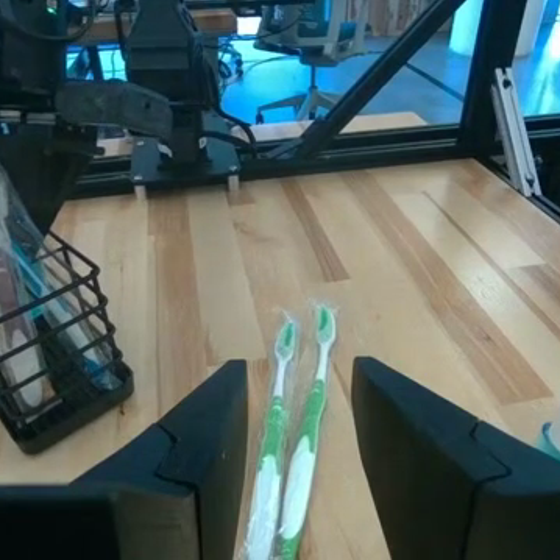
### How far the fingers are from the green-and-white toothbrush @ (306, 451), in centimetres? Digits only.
19.4

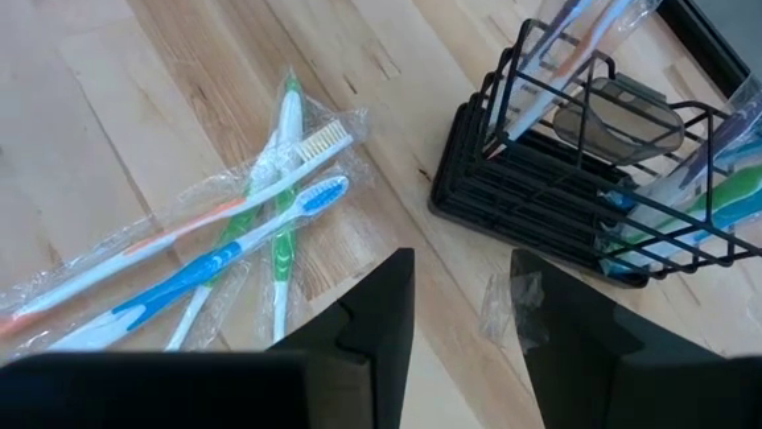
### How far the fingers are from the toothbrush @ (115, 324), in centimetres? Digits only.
18.3

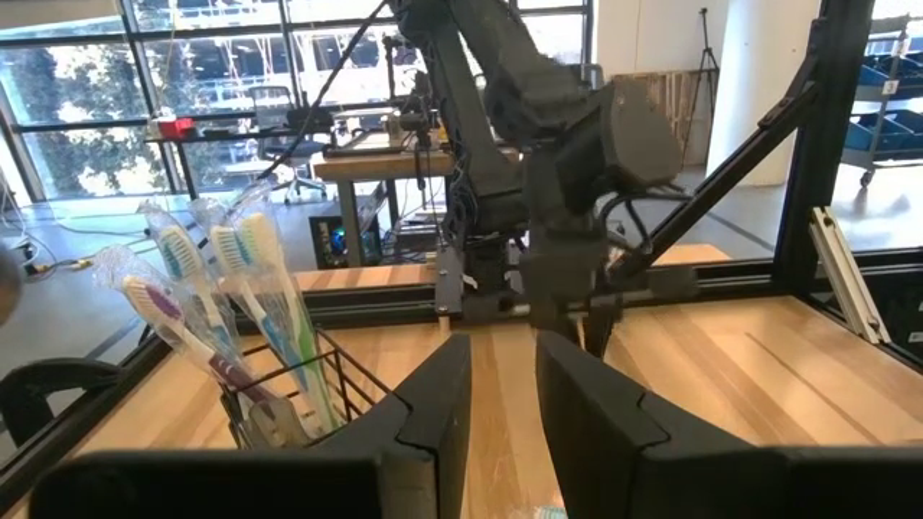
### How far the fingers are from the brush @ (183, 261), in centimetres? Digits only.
23.0

